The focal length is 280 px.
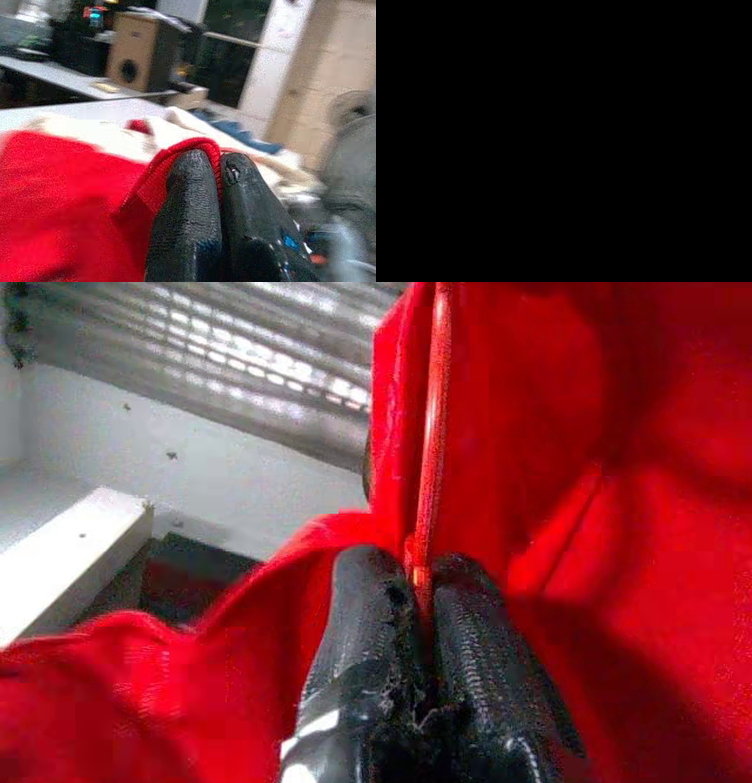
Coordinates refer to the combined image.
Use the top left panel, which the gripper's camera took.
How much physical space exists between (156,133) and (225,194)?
0.490m

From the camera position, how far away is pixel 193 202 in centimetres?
6.4

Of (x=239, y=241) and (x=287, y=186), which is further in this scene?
(x=287, y=186)

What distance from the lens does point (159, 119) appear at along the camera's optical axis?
2.041 feet

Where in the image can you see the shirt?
[174,152]

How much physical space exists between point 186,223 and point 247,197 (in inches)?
0.65

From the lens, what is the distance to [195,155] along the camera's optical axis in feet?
0.271

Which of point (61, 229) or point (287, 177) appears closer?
point (61, 229)

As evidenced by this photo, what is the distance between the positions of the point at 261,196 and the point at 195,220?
0.69 inches

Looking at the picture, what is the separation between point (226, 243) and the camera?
64 millimetres

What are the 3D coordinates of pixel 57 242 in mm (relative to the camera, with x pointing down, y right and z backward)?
(64, -82, -176)

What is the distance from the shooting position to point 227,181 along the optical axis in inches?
2.91

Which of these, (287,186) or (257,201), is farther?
(287,186)

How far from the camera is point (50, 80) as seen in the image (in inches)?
39.53

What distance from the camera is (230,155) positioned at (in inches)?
3.24

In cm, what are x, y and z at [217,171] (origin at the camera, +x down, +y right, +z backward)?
(0.9, 0.9, -8.2)

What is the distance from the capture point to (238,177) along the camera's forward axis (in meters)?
0.073
